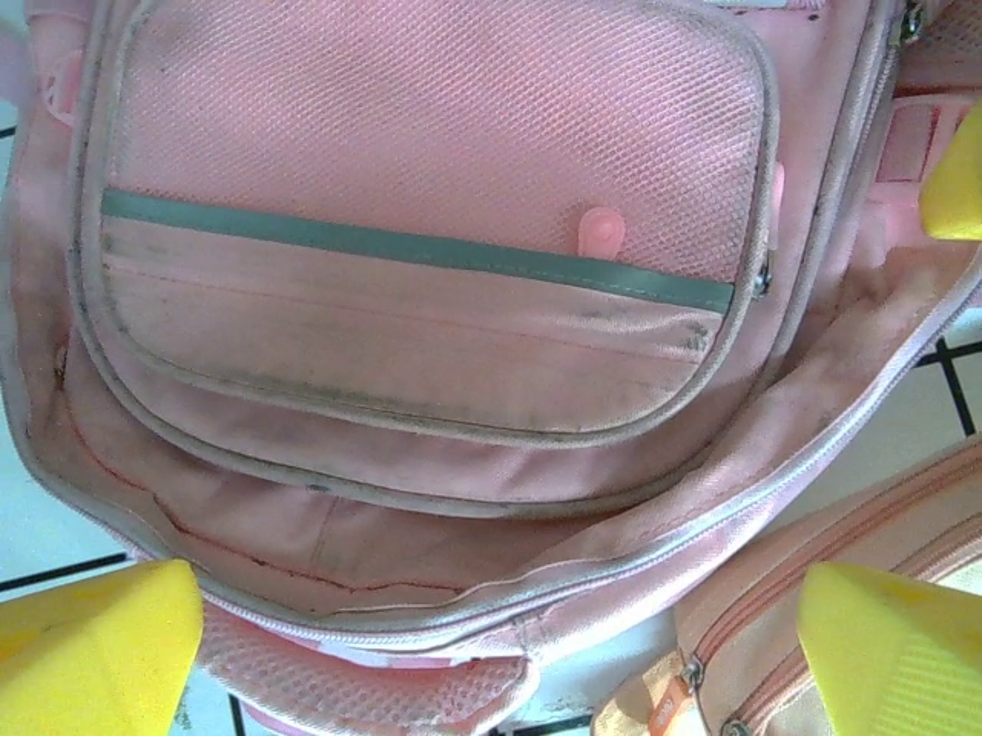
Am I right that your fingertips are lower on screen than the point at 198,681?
no
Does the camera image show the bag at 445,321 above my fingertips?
yes
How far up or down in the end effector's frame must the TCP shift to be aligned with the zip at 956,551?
down: 4.4 centimeters
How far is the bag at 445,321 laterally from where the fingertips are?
left: 1.5 centimeters
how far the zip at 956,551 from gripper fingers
roughly 14.5 centimeters
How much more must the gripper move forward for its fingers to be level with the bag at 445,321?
roughly 10.2 centimeters
